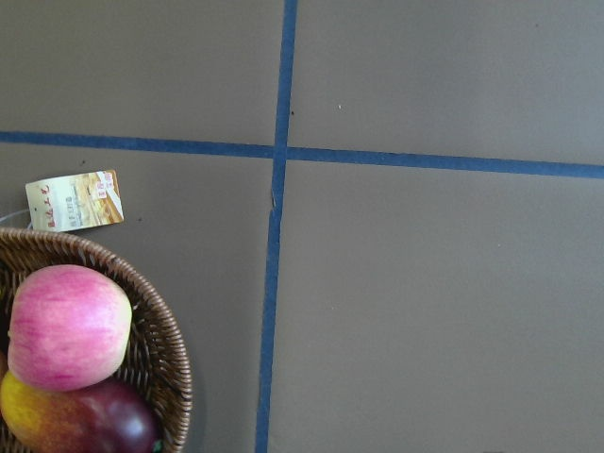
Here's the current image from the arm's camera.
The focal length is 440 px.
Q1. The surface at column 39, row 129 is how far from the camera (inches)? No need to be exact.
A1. 14 in.

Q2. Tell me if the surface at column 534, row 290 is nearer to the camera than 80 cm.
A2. Yes.

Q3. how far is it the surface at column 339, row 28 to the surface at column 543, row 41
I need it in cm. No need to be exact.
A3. 16 cm.

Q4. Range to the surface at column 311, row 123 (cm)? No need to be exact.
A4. 34 cm.

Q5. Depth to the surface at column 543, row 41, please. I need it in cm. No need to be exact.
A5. 33 cm.

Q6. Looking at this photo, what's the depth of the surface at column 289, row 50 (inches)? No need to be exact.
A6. 13 in.

